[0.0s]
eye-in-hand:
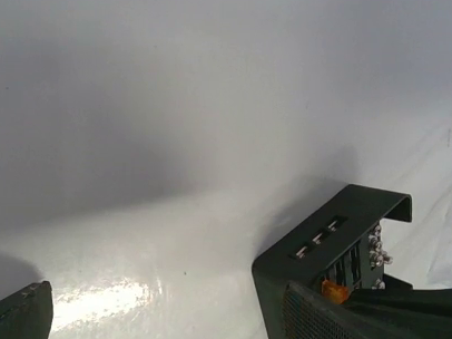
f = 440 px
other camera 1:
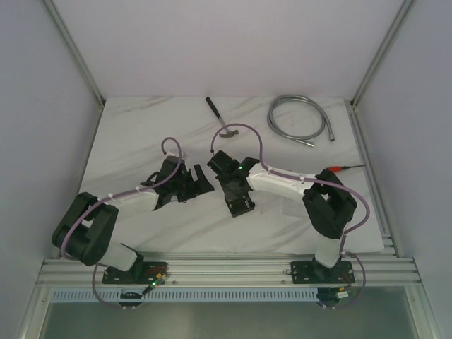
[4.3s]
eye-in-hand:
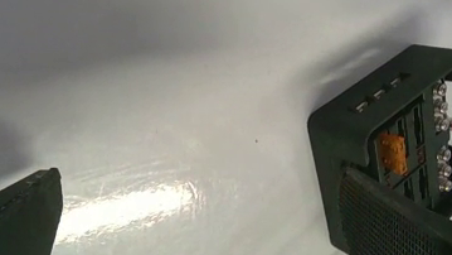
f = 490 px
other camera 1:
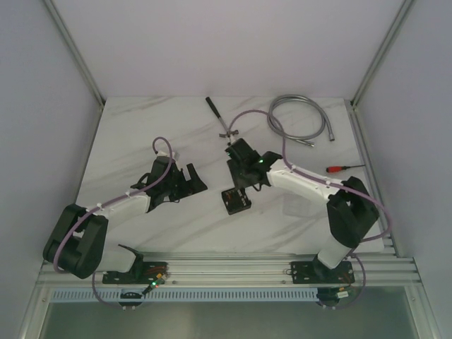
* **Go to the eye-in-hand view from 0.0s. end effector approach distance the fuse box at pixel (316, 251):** 1.8 inches.
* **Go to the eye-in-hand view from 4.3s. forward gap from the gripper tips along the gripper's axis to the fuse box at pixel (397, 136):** 2.0 inches.
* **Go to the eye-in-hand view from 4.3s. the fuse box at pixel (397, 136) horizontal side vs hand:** Right.
